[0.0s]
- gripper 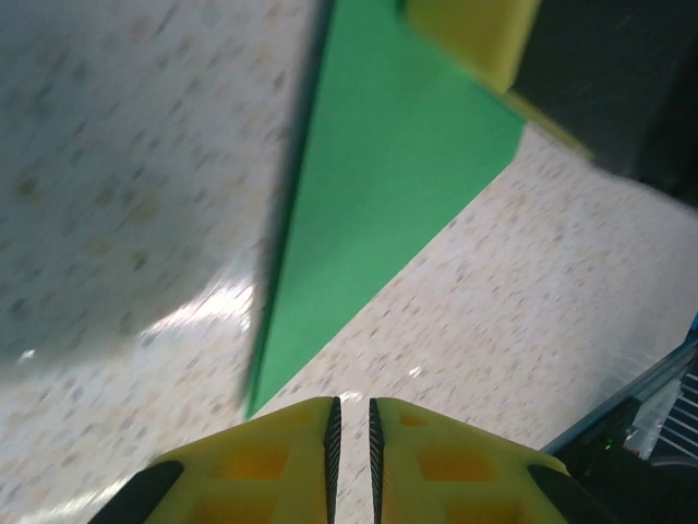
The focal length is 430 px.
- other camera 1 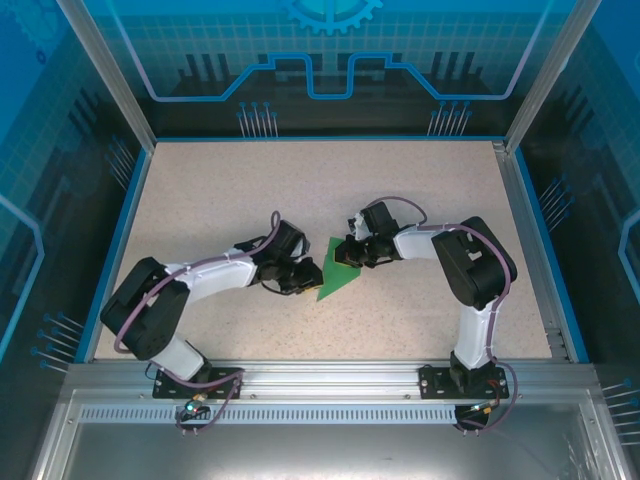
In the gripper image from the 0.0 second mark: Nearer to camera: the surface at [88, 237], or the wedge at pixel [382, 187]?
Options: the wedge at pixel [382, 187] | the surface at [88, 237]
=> the surface at [88, 237]
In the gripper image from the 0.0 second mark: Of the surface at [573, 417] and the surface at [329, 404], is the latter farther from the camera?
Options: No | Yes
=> No
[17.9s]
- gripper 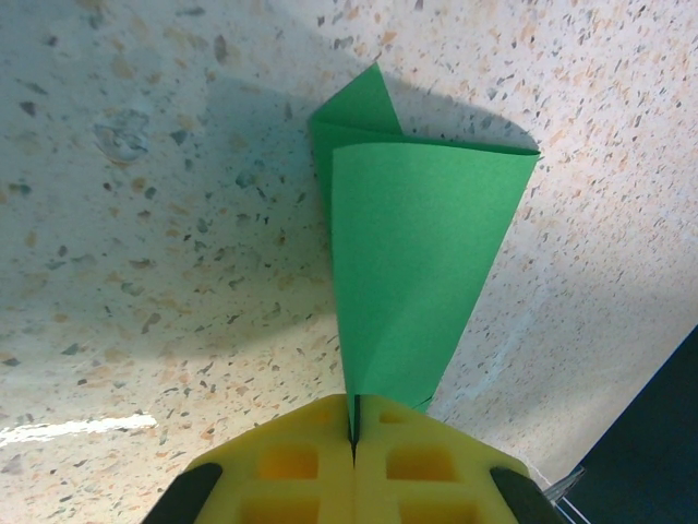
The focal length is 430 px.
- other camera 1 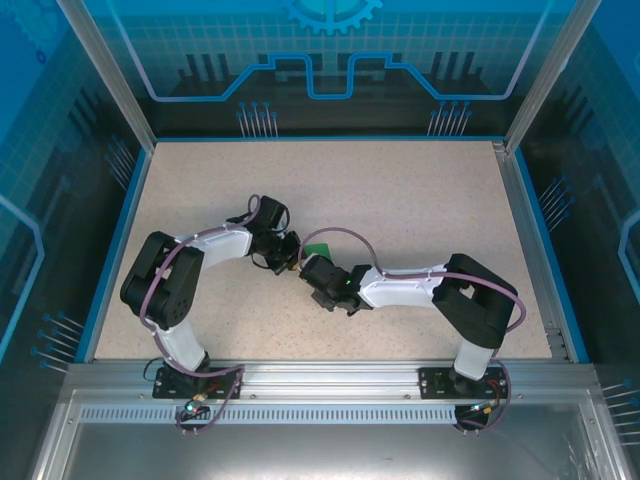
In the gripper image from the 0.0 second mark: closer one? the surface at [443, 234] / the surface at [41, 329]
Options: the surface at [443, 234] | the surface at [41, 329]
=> the surface at [41, 329]
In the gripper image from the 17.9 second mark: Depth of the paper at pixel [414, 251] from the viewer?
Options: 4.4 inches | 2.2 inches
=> 4.4 inches
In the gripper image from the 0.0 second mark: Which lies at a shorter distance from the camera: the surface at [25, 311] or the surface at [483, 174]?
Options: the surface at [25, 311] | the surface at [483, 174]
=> the surface at [25, 311]
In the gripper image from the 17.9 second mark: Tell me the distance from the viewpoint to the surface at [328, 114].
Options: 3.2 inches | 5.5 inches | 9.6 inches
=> 3.2 inches
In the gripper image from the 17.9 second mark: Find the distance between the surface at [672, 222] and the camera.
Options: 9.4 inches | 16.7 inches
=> 9.4 inches
